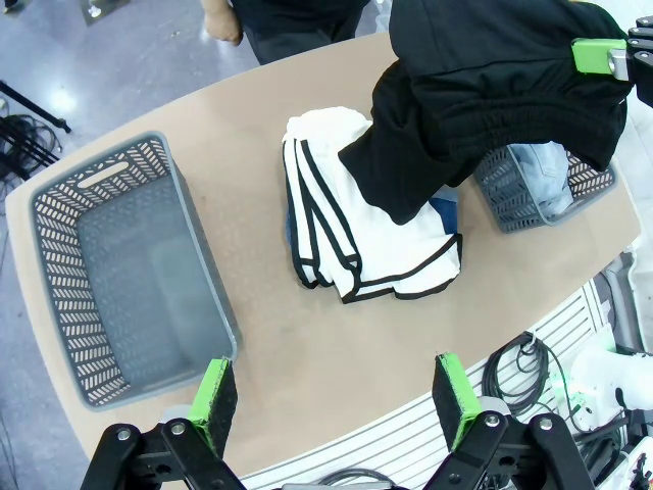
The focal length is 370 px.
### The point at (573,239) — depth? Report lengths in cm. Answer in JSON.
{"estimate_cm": 58.8}

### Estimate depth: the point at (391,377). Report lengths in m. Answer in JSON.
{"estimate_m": 0.521}

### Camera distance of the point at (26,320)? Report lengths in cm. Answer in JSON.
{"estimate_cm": 124.8}

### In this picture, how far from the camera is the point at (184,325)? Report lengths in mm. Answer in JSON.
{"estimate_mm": 500}

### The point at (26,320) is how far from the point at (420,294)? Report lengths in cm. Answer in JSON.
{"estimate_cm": 167.7}

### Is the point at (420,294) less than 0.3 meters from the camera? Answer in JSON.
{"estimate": false}

